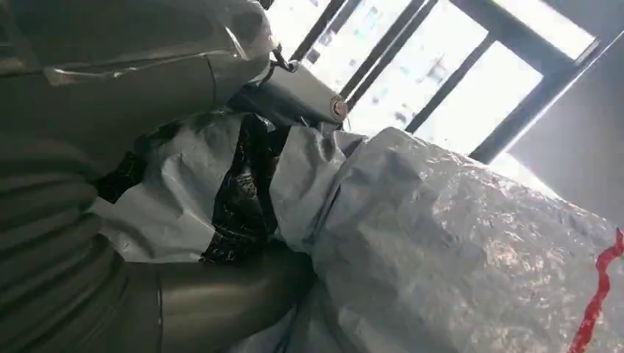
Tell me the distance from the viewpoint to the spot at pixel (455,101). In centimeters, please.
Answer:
242.0 cm.
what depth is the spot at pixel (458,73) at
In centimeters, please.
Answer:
238.9 cm.
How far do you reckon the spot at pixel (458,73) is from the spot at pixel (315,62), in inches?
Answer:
45.1 in.
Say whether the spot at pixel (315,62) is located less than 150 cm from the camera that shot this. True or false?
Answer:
False.
